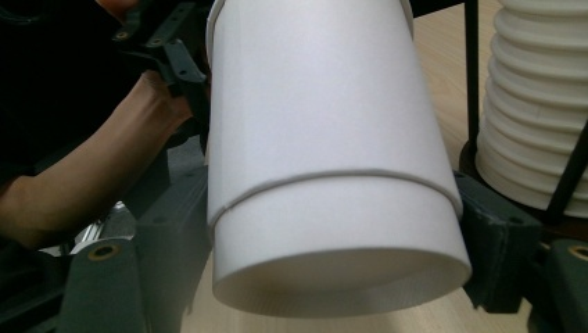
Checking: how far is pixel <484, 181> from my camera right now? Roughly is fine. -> 0.19 meters.
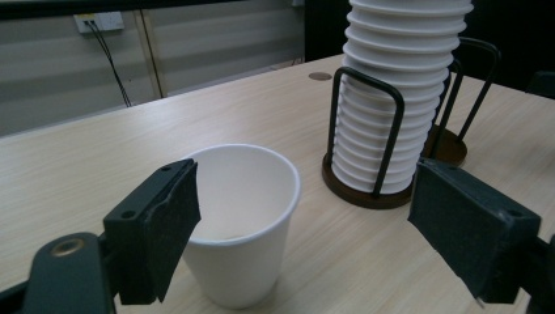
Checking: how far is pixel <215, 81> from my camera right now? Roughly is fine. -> 1.63 meters.
